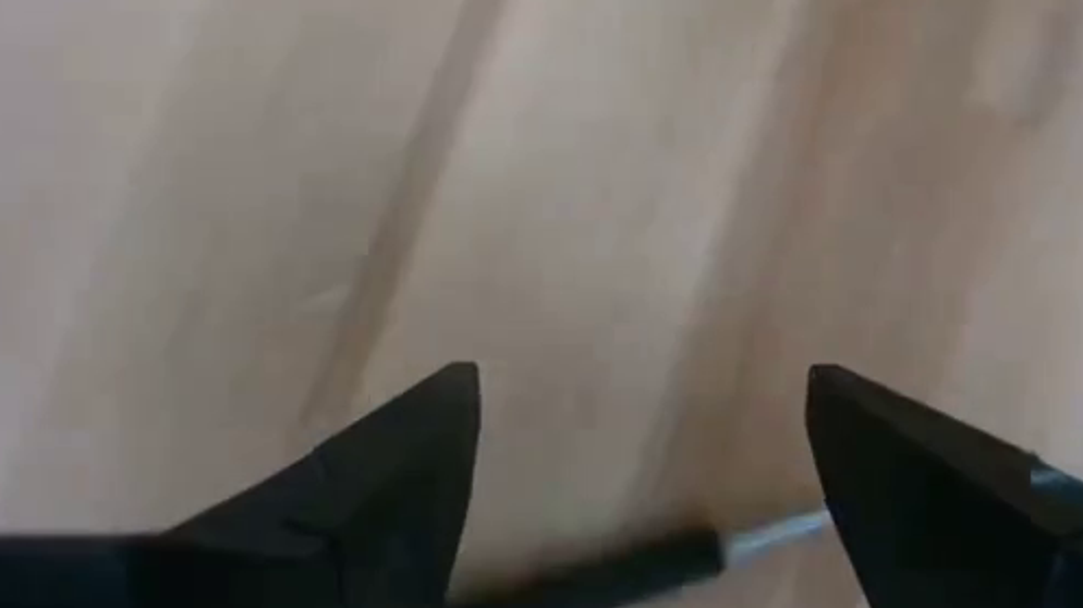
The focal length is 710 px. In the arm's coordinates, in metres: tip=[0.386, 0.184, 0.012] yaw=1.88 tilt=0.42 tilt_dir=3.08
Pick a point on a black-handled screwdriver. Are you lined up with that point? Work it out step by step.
Black-handled screwdriver: pixel (633, 574)
Where the gripper would land: (628, 376)
Offset right in the picture ≈ 0.000 m
Offset up in the picture ≈ -0.035 m
Picture right, in the arm's axes = (cos(yaw), sin(yaw)) = (cos(1.88), sin(1.88)) = (-0.304, 0.953)
Picture up, in the arm's axes = (-sin(yaw), cos(yaw)) = (-0.953, -0.304)
Move = offset right × picture right + offset up × picture up = 0.000 × (-0.304, 0.953) + (-0.035) × (-0.953, -0.304) = (0.033, 0.011) m
New position = tip + move = (0.386, 0.184) + (0.033, 0.011) = (0.419, 0.195) m
Length of the move = √(0.033² + 0.011²) = 0.035 m
Lined up (within 0.02 m)? 0.035 ≥ 0.02, so no
